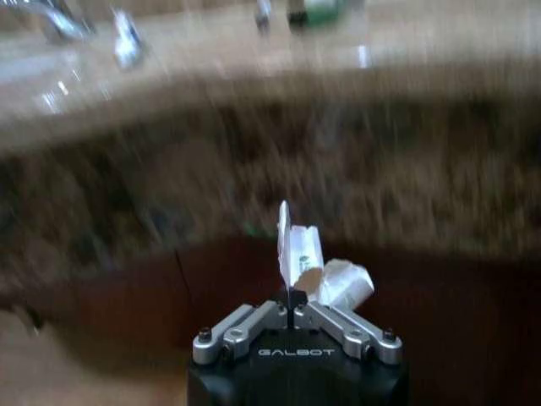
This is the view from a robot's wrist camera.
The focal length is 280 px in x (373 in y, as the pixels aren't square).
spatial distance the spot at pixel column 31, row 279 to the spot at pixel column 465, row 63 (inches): 23.8
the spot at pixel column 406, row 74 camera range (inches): 8.8
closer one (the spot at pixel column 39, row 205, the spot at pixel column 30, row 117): spot at pixel column 30, row 117
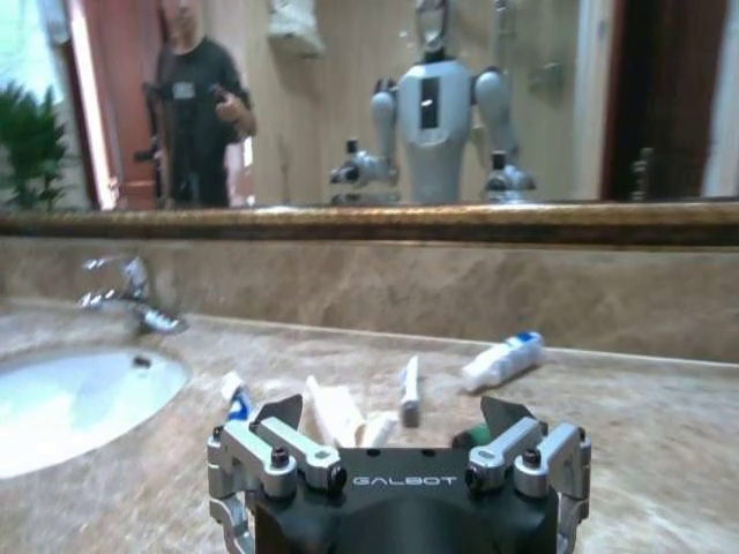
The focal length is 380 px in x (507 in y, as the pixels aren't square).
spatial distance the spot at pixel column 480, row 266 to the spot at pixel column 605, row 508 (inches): 13.1
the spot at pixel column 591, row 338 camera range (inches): 22.8
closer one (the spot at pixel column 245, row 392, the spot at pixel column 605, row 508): spot at pixel column 605, row 508
